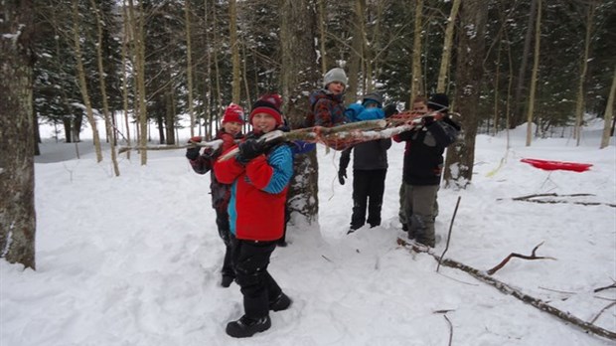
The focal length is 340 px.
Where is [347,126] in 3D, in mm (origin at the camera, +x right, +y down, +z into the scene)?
(339, -400, 2910)

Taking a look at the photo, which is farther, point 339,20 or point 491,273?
point 339,20

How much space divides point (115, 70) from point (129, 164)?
9.30 m

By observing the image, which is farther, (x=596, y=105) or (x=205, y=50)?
(x=596, y=105)

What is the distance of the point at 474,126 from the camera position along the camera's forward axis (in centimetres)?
676

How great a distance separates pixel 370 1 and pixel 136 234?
552 inches

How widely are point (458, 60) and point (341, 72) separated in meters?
4.38

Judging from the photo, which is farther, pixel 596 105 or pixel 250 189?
pixel 596 105

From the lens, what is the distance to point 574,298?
9.53 feet

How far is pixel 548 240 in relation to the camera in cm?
425

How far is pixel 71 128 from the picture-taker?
29.2m

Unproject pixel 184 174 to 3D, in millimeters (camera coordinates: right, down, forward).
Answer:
(-3869, 47, 10523)

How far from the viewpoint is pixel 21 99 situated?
3238 mm

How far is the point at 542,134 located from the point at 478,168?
19.1 meters

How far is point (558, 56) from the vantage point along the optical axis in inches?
759

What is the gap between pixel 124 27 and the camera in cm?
1170

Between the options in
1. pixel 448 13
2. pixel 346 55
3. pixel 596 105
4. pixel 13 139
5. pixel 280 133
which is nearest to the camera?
pixel 280 133

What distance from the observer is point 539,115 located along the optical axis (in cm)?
2198

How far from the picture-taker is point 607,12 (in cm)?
1598

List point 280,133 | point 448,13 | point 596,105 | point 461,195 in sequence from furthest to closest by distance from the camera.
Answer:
point 596,105 > point 448,13 > point 461,195 > point 280,133

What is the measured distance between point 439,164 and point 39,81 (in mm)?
20291

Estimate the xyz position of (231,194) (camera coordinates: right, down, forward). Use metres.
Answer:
(-0.69, 0.19, 3.01)

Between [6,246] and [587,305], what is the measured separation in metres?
5.28
